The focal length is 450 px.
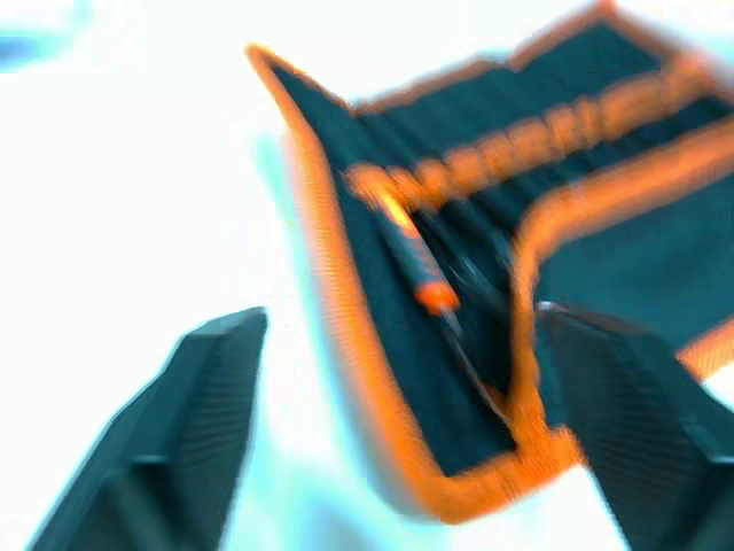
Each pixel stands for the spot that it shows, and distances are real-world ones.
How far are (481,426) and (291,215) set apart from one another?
3.56 inches

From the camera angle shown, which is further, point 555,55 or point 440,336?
point 555,55

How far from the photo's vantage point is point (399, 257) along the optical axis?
139mm

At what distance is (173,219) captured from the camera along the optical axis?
159 mm

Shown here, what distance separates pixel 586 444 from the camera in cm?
8.2

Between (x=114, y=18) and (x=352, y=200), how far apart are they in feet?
0.672

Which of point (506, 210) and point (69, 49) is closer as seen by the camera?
point (506, 210)

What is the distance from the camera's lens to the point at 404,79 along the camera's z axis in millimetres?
198

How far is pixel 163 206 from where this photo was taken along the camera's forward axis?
6.43 inches

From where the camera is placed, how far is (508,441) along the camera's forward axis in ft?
0.368

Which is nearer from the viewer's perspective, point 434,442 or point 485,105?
point 434,442

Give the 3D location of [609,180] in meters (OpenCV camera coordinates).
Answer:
(0.085, -0.032, 0.157)

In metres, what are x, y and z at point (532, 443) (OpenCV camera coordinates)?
(0.040, 0.042, 0.109)

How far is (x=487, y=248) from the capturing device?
146 mm

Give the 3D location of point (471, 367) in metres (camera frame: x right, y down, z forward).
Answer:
(0.029, 0.026, 0.124)

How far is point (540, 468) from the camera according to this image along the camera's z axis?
4.16 inches

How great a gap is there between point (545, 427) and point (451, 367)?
0.028 m

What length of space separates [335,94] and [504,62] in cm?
7.7

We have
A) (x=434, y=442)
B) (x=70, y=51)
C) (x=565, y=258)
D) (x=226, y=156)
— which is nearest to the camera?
(x=434, y=442)

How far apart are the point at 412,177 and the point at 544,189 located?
47 millimetres

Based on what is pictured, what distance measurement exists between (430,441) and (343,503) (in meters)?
0.026

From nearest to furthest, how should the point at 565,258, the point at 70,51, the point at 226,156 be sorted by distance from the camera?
the point at 565,258
the point at 226,156
the point at 70,51

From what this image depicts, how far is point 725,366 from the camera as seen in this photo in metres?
0.119
